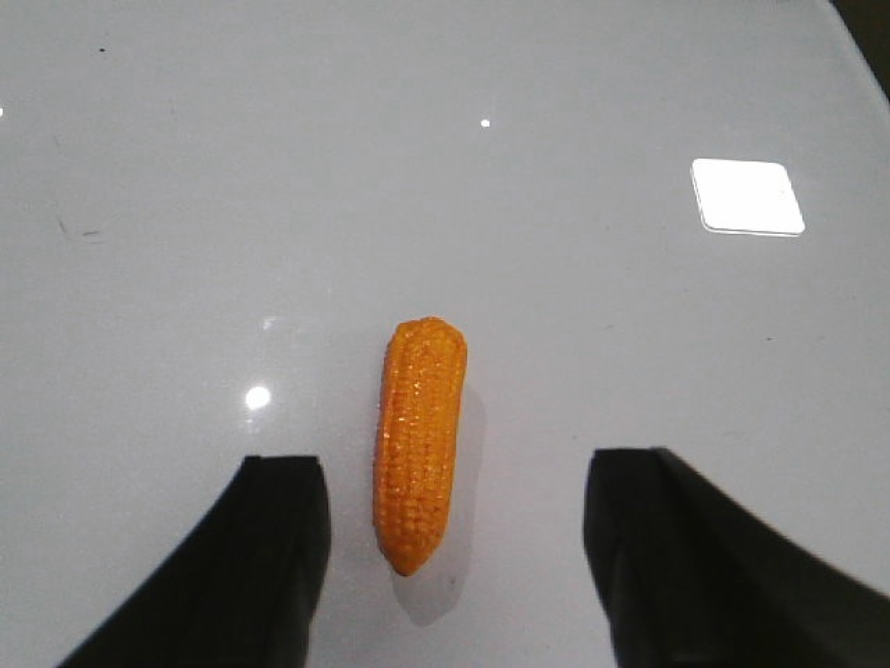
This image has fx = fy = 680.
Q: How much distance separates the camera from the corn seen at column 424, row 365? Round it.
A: about 0.36 meters
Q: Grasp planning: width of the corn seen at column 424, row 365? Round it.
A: about 0.04 meters
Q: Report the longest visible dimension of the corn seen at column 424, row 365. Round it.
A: about 0.14 meters
